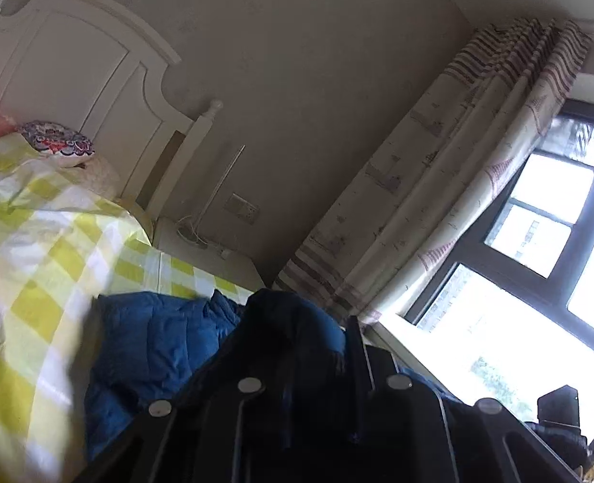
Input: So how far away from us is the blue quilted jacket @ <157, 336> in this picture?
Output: Maybe 0.31 m.
